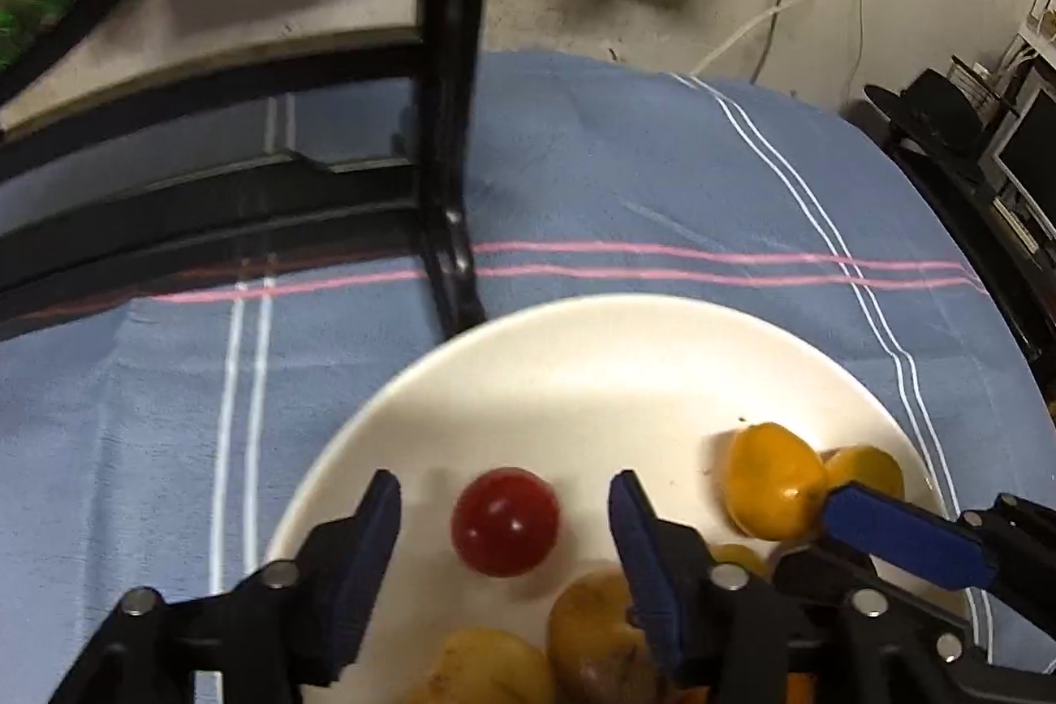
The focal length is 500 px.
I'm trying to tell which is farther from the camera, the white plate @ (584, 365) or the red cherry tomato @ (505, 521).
The white plate
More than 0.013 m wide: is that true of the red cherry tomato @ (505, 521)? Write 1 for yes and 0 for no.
1
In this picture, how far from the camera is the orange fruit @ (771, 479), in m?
0.140 m
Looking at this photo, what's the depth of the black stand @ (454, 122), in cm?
14.8 cm
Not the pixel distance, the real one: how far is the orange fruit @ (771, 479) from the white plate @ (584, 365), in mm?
74 mm
